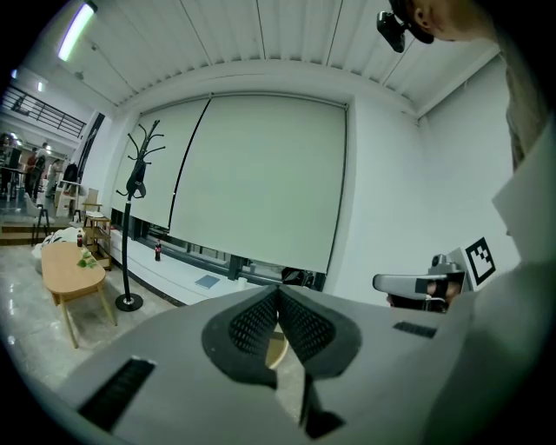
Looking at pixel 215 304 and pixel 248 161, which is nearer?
pixel 215 304

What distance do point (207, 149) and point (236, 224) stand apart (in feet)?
3.06

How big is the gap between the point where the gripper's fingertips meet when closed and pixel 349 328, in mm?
70

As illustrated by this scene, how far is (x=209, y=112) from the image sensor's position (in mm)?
1273

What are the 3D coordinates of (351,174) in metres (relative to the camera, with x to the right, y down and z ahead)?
(0.668, -0.433, 1.056)

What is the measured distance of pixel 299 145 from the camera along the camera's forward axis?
1.20 m

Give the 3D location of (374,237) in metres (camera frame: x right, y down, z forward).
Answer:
(0.815, 0.131, 0.948)

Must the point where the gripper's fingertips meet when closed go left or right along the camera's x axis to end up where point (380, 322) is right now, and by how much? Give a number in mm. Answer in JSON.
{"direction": "right", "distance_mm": 40}

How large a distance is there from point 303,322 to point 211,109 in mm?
2125

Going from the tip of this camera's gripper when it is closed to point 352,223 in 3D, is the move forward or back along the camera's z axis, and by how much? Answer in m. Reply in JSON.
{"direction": "forward", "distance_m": 0.851}

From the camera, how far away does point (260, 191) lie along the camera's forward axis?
1.21 meters

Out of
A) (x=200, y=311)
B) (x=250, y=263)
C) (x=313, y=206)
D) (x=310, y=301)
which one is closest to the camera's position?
(x=200, y=311)

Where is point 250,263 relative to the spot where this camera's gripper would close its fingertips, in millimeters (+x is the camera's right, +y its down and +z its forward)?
(-349, 480, 1508)

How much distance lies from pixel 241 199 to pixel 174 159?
42.56 inches

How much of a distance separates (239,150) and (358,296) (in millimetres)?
1787

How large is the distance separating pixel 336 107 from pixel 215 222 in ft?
6.27

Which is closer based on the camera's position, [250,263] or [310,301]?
[310,301]

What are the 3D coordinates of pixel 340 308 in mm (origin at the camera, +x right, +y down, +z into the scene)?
(37, 52, 65)

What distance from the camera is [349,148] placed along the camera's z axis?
112.0 centimetres

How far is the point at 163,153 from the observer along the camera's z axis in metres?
1.29

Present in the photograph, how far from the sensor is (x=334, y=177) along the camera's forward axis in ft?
3.88

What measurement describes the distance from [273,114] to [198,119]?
0.97m

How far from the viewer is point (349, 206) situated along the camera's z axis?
101.9 cm

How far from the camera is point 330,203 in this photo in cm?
117.8

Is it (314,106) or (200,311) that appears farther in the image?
(314,106)

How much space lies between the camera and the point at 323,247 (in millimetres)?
1171

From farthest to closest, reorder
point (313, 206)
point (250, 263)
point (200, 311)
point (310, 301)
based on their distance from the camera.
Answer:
1. point (250, 263)
2. point (313, 206)
3. point (310, 301)
4. point (200, 311)
